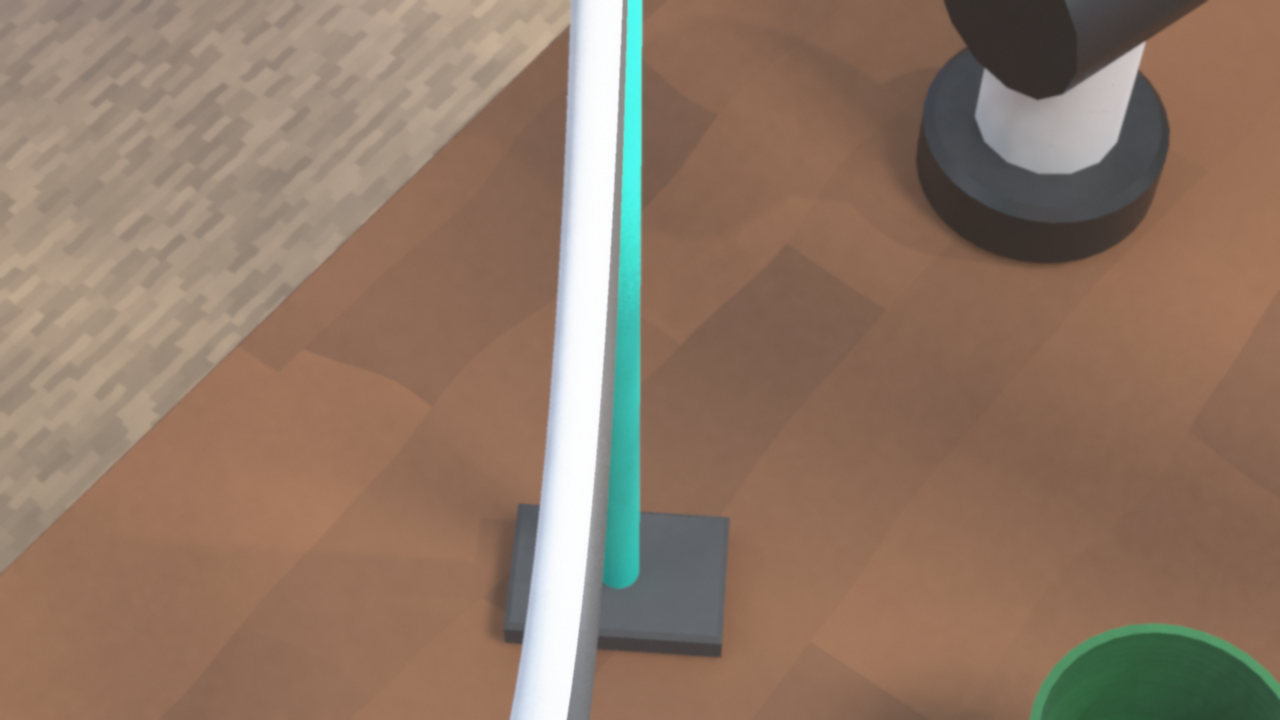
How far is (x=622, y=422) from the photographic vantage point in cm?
70.6

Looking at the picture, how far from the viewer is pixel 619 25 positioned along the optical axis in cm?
49.9

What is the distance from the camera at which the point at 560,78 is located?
944mm

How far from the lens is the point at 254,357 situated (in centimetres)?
87.0

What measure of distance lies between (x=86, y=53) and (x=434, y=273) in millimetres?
1042

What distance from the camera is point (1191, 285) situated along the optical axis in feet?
2.92

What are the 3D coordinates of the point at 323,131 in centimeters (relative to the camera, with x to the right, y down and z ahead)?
(-25.0, -18.0, 180.1)

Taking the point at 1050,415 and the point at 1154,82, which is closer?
the point at 1050,415

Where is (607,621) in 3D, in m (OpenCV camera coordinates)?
(-0.011, 0.091, 0.794)

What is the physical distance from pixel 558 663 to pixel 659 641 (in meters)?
0.33

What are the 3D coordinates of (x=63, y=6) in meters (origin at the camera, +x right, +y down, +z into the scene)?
(-0.472, -0.289, 1.870)

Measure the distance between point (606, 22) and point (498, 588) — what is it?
1.180ft

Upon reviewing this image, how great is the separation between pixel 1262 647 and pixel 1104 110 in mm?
204

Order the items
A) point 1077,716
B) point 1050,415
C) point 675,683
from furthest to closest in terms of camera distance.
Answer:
point 1050,415 > point 675,683 > point 1077,716

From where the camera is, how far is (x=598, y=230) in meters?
0.51

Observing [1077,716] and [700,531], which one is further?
[700,531]

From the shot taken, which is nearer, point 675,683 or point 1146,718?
point 1146,718

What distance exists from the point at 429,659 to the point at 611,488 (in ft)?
0.36

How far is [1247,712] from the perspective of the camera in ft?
2.26

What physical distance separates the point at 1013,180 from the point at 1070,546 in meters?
0.14

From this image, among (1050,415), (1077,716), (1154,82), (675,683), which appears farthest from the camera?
(1154,82)

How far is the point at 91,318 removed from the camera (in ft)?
5.59

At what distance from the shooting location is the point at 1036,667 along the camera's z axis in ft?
2.63
